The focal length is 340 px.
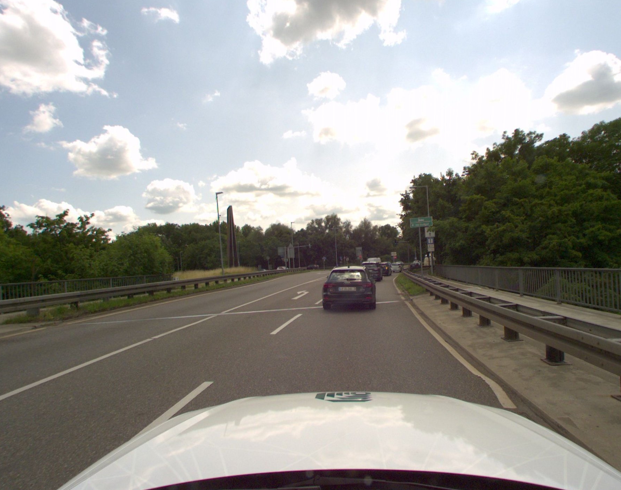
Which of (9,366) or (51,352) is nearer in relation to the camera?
(9,366)

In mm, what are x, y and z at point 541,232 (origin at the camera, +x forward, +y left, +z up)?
(19296, -13881, 719)

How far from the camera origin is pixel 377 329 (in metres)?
7.51

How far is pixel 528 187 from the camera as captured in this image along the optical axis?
24092mm

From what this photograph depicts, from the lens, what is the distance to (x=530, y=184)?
2432 centimetres

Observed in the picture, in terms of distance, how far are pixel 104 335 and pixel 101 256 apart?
52.7 ft

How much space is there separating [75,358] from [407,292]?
1318cm

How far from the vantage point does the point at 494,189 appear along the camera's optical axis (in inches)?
1058

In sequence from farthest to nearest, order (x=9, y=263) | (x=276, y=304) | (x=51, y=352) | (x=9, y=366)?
(x=9, y=263) → (x=276, y=304) → (x=51, y=352) → (x=9, y=366)

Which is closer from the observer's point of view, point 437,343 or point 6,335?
point 437,343

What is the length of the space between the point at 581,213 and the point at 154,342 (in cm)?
2472

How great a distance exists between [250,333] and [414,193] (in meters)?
38.5

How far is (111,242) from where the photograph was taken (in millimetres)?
23936

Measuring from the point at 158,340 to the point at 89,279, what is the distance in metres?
13.1

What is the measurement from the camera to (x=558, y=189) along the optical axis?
21.2 meters

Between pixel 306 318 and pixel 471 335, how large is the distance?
464cm

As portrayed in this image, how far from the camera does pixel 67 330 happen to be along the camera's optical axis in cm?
891

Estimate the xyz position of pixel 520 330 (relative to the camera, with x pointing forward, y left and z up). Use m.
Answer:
(4.43, -2.93, -1.18)

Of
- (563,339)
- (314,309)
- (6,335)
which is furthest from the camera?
(314,309)

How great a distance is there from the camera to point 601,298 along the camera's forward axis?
560 inches

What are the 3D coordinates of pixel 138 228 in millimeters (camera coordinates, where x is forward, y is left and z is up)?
(20400, 9715, 895)

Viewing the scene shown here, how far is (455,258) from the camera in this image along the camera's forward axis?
25.0m

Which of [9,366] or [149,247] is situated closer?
[9,366]
